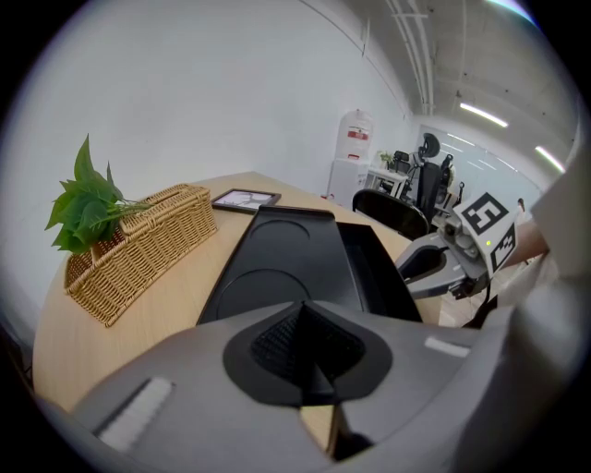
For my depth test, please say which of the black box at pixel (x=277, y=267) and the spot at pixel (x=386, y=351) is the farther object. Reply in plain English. The black box at pixel (x=277, y=267) lies farther out.
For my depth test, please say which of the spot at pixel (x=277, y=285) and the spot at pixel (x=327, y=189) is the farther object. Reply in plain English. The spot at pixel (x=327, y=189) lies farther out.
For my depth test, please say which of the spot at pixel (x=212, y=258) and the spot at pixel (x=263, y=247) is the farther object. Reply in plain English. The spot at pixel (x=212, y=258) lies farther out.
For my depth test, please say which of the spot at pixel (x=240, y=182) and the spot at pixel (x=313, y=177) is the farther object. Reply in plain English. The spot at pixel (x=313, y=177) lies farther out.
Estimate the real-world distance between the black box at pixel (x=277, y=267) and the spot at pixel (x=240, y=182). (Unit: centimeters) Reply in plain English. I'd say 59.7 cm.
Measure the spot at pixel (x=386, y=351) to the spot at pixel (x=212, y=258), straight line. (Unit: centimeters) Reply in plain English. That's roughly 27.3 cm.
